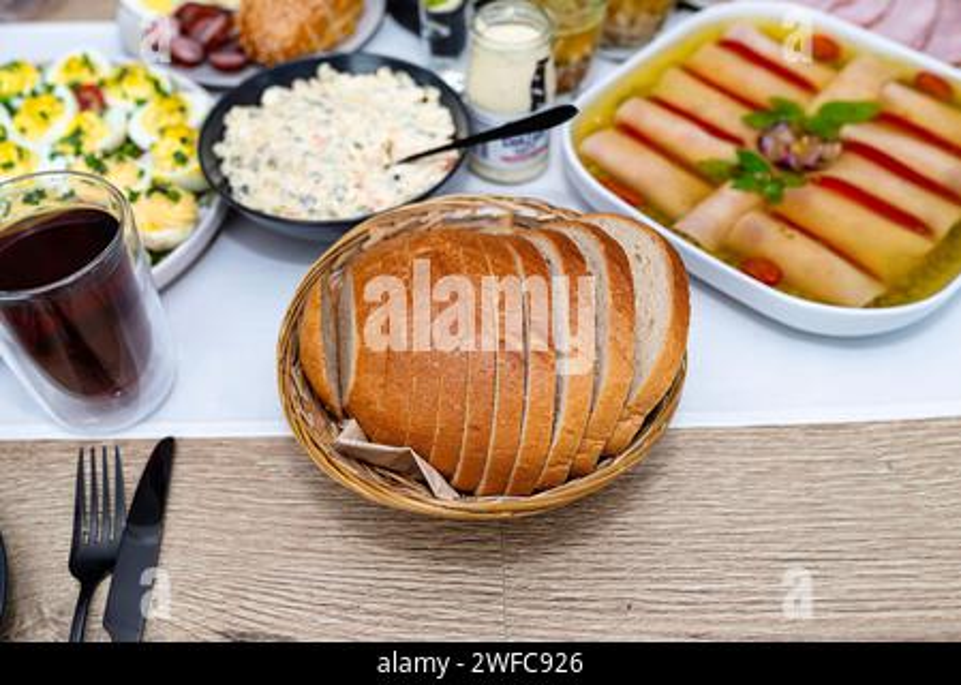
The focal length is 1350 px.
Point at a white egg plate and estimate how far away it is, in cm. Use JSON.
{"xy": [206, 217], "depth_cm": 97.3}
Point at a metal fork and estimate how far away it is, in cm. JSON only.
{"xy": [95, 529], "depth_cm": 80.2}
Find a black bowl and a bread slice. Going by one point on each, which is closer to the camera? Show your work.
Black bowl: at (304, 73), depth ≈ 106.1 cm
Bread slice: at (568, 352), depth ≈ 78.2 cm
Comparison: 78.2 < 106.1
Closer to the camera: bread slice
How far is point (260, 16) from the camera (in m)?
1.107
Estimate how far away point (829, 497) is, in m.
0.839
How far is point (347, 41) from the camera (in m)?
1.162
